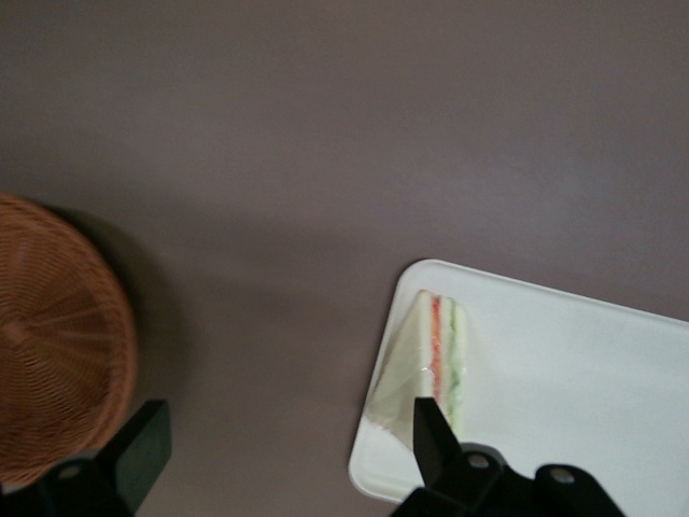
Not the pixel distance, the real one: how far is point (628, 340) from the reddish-brown basket at (54, 344), in centimetres? Digits only.
Answer:
58.7
Range to point (558, 360), in centimetres? Digits only.
Answer:
41.8
what depth is the cream tray at (560, 366) at
[centimetres] Digits only.
Answer:
41.9
Kindly provide the distance between the sandwich at (432, 352) and the cream tray at (560, 366). [centimetres] Digits only.
Answer:
13.0
How much distance separates the camera from the sandwich at (432, 352), in centimetres? Digits only.
Answer:
42.2
Please give distance of point (637, 201) from point (323, 317). [centimetres] Digits only.
Answer:
32.2
